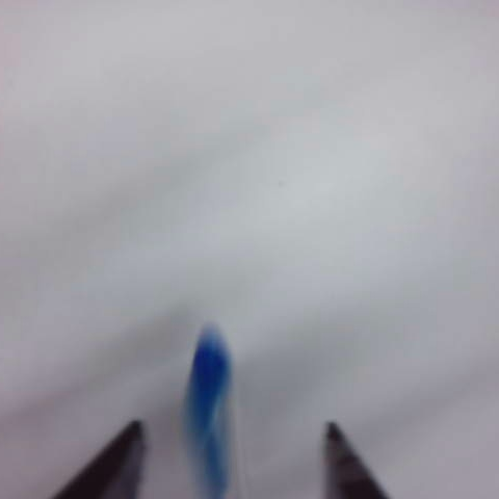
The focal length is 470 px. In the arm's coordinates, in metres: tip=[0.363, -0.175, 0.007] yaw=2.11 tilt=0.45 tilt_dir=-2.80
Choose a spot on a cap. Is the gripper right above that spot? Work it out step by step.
Cap: pixel (210, 399)
Where the gripper would land: (233, 357)
Offset right in the image ≈ -0.007 m
Offset up in the image ≈ -0.013 m
Image right, in the arm's axes = (cos(yaw), sin(yaw)) = (cos(2.11), sin(2.11)) = (-0.513, 0.858)
Image up, in the arm's axes = (-sin(yaw), cos(yaw)) = (-0.858, -0.513)
Move = offset right · image right + offset up · image up = -0.007 · (-0.513, 0.858) + (-0.013) · (-0.858, -0.513) = (0.015, 0.001) m
Goal = tip + move = (0.363, -0.175) + (0.015, 0.001) = (0.378, -0.174) m
Length of the move = √(0.015² + 0.001²) = 0.015 m
Lined up (within 0.02 m)? 0.015 < 0.02, so yes
